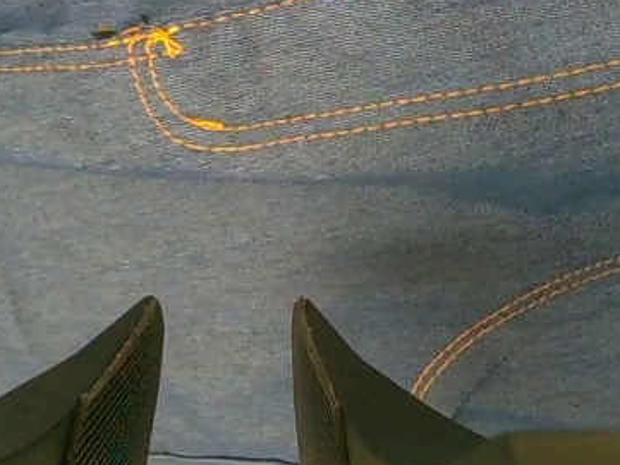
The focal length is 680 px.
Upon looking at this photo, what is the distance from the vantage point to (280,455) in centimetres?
28.6

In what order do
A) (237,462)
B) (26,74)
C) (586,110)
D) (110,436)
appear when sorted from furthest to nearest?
(237,462)
(26,74)
(586,110)
(110,436)

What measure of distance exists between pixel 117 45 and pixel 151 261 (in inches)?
3.45

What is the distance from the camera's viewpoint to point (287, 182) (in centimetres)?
21.3

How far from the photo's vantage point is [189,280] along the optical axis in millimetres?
261

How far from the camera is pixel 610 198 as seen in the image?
0.689 feet

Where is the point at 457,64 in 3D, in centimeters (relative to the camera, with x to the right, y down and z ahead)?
(4.1, -4.7, 19.3)

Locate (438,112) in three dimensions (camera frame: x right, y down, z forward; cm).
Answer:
(3.7, -3.5, 19.8)

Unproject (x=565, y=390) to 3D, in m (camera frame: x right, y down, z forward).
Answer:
(0.090, 0.056, 0.244)

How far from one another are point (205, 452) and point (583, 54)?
217 millimetres

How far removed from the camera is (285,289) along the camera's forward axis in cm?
25.3

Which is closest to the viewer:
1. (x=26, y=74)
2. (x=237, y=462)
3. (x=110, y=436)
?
(x=110, y=436)

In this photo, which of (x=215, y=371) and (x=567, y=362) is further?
(x=215, y=371)

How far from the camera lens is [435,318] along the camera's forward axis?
244 mm

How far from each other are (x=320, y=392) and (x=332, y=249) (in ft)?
0.487

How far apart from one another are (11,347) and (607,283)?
0.807 feet

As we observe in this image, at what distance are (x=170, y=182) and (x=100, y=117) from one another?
0.130ft

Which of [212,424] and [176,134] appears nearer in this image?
[176,134]

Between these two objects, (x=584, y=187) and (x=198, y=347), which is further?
(x=198, y=347)

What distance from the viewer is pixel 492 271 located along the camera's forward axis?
23.3 cm

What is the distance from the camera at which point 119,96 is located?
0.700 feet

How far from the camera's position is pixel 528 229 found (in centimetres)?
22.5

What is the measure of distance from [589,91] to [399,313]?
0.098 metres
